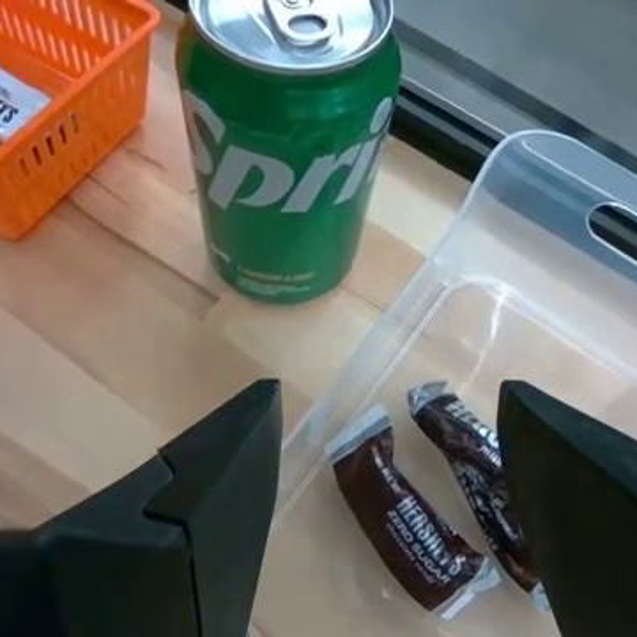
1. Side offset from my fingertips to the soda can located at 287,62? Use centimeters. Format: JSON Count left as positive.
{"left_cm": 2.6}
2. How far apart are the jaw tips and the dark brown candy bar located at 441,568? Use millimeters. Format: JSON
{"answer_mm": 100}
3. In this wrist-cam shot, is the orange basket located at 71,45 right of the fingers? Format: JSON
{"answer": false}
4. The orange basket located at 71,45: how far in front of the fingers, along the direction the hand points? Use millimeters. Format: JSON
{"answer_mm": 202}
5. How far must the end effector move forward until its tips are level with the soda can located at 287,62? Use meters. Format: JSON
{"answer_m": 0.058}
